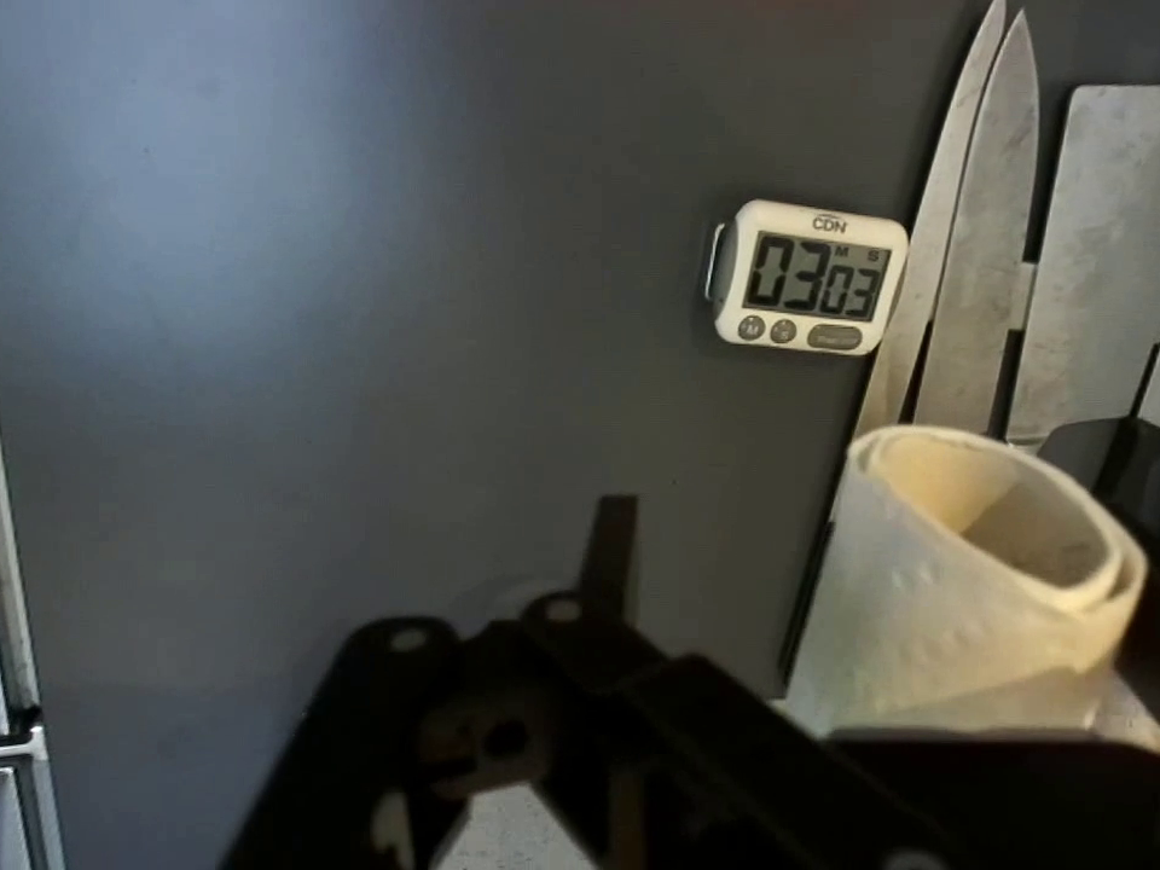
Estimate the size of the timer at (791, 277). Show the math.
True span ≈ 8.4 cm
Endpoints: (709, 267), (895, 290)
Apparent span = √((895 - 709)² + (290 - 267)²) = 187 px
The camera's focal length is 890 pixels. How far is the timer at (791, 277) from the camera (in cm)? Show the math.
Depth = focal length · true span / apparent span = 890 · 8.4 / 187 = 40.0 cm
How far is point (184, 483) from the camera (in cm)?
38.8
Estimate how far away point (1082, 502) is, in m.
0.158
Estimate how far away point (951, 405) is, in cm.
44.8
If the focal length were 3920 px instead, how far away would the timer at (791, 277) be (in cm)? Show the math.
Depth = focal length · true span / apparent span = 3920 · 8.4 / 187 = 176.1 cm
